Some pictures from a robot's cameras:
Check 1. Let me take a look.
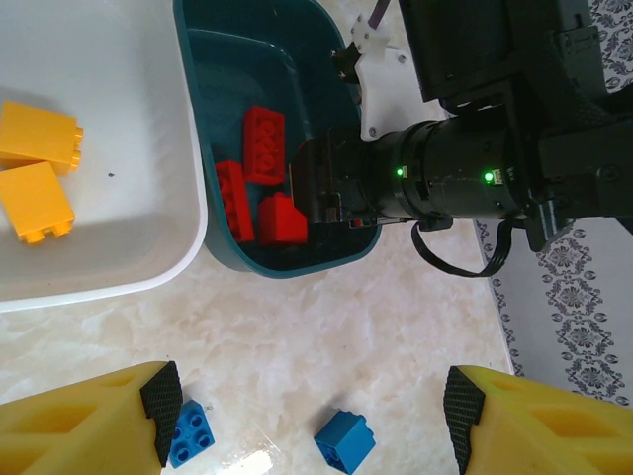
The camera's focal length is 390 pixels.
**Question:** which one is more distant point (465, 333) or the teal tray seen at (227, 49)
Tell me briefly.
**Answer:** It would be point (465, 333).

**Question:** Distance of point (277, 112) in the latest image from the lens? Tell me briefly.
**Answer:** It's roughly 38.7cm from the lens.

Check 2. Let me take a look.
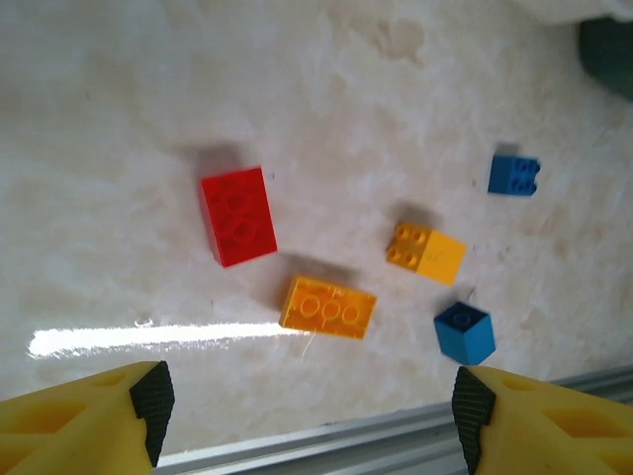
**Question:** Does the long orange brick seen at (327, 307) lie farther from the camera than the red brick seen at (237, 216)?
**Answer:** Yes.

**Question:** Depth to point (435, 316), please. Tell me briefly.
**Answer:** The camera is 32.4cm from point (435, 316).

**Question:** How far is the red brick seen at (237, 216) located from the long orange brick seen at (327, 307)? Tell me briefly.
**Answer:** It comes to 8.4cm.

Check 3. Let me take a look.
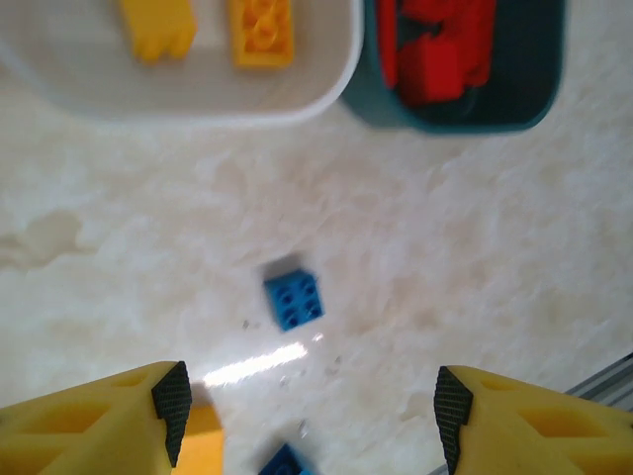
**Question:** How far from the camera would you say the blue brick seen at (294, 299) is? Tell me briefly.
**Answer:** That's 25.2cm.

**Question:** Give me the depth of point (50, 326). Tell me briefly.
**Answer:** That's 21.3cm.

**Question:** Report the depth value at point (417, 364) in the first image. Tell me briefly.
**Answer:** Looks like 44.9cm.

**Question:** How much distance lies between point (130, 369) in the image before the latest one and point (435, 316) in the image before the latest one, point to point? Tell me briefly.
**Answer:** Straight line: 28.2cm.

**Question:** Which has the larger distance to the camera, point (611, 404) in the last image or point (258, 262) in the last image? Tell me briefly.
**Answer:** It would be point (611, 404) in the last image.

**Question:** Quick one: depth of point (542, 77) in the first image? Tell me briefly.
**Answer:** 14.8cm.

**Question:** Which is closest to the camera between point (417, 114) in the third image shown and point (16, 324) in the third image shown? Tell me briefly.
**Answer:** Point (16, 324) in the third image shown.

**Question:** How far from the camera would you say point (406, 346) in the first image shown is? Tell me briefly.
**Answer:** 44.2cm, roughly.

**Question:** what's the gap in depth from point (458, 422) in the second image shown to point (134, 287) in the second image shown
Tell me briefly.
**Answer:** by 11.4cm

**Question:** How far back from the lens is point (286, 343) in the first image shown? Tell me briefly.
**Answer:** Somewhere near 35.4cm.

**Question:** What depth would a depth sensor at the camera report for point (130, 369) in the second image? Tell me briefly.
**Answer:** Point (130, 369) in the second image sits about 8.4cm away.

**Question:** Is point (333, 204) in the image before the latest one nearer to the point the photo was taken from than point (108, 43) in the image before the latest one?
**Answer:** No.

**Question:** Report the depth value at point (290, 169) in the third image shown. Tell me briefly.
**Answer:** Its depth is about 26.2cm.

